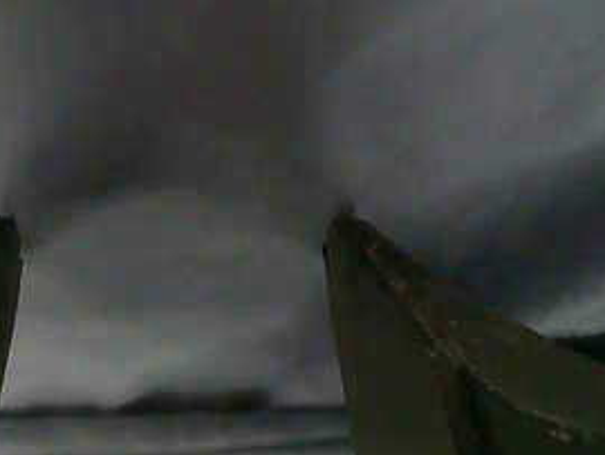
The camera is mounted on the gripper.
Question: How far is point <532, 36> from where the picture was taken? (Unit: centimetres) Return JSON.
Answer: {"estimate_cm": 11.8}

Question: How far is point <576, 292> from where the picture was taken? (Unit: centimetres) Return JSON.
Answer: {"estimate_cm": 14.1}

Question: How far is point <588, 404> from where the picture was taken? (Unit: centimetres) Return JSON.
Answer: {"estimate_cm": 7.3}

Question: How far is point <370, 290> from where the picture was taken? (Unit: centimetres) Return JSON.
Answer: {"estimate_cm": 11.5}

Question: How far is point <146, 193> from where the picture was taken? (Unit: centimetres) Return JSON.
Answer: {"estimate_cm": 13.7}

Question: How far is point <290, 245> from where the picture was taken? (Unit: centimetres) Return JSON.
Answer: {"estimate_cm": 14.7}

